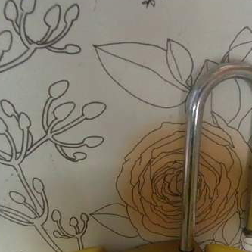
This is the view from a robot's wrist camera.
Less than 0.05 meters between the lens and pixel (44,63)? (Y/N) N
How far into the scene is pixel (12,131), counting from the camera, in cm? Somewhere near 7.7 centimeters.
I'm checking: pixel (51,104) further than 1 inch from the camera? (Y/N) Y
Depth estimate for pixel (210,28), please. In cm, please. I'd estimate 7.2 centimeters.
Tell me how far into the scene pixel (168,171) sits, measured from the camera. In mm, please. Approximately 83 millimeters.
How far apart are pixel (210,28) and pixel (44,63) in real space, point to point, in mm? My estimate is 41 millimeters.
